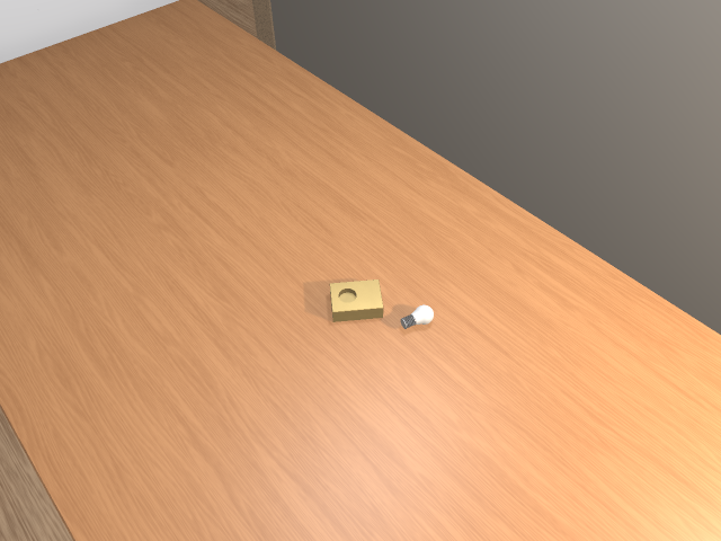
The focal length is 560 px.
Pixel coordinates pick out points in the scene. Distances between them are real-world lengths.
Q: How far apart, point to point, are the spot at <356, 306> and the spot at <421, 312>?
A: ~7.8 cm.
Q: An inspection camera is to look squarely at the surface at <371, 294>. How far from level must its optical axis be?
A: ~90 degrees.
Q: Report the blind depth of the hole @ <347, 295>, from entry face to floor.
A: ~0.8 cm.
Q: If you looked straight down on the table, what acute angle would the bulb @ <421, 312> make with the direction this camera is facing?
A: ~62 degrees.
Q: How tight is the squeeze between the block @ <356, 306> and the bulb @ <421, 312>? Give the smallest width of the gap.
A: ~2.3 cm.
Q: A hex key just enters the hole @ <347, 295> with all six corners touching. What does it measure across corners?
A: ~2.2 cm.
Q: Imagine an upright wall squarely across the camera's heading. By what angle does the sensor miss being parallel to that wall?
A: ~50 degrees.
